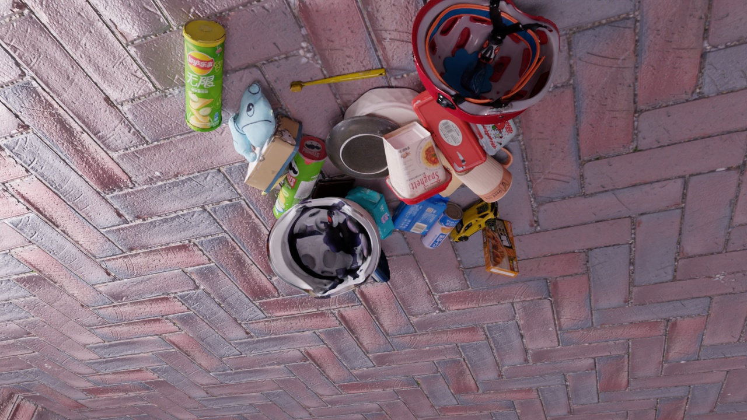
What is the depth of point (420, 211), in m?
1.256
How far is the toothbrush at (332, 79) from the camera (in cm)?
102.7
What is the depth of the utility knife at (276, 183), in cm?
121.1
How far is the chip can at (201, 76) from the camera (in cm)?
100.6
